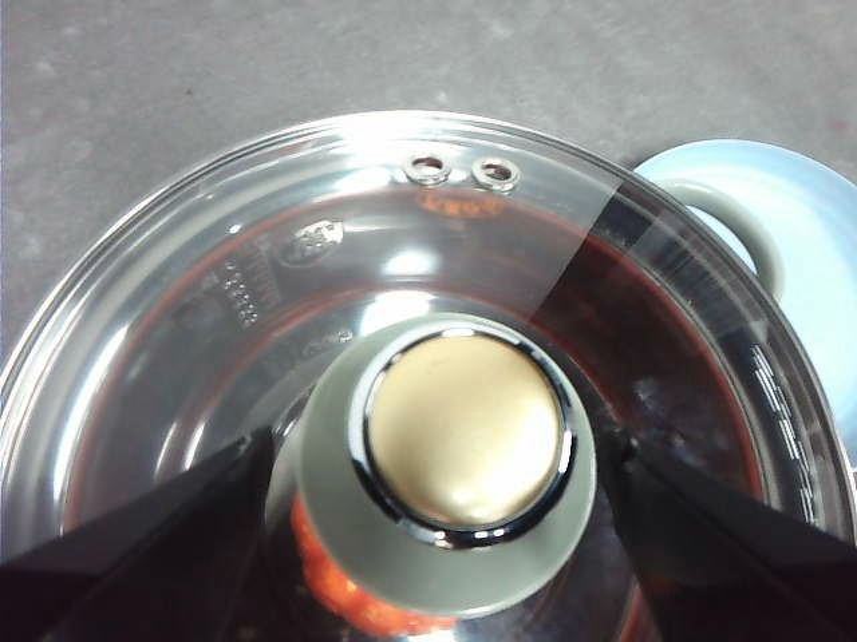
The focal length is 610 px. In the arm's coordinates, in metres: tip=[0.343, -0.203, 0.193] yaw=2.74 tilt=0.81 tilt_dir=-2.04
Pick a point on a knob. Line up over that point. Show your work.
Knob: at (462, 462)
Where the gripper would land: (438, 444)
Gap right in the image ≈ 0.004 m
Gap up in the image ≈ -0.008 m
Image right, in the arm's axes = (cos(yaw), sin(yaw)) = (cos(2.74), sin(2.74)) = (-0.920, 0.391)
Image up, in the arm's axes = (-sin(yaw), cos(yaw)) = (-0.391, -0.920)
Move = gap right × image right + gap up × image up = 0.004 × (-0.920, 0.391) + (-0.008) × (-0.391, -0.920) = (-0.001, 0.009) m
New position = tip + move = (0.343, -0.203) + (-0.001, 0.009) = (0.342, -0.194) m
Length of the move = √((-0.001)² + 0.009²) = 0.009 m
Already lined up (within 0.02 m)? 0.009 < 0.02, so yes
